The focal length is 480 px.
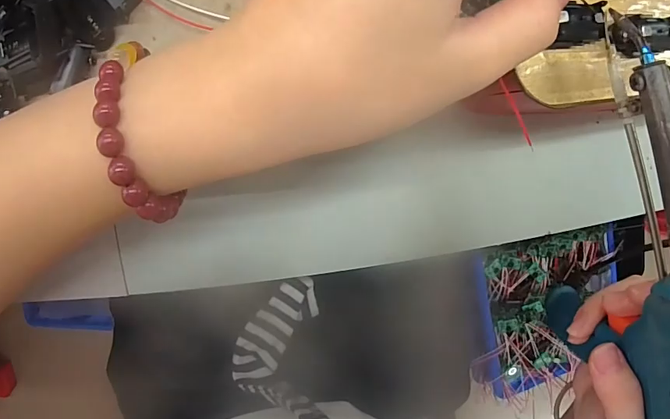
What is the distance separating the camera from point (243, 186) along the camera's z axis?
8.55 inches

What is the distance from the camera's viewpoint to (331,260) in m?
0.218

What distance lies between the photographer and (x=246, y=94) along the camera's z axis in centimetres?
12.0

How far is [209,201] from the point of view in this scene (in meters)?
0.217
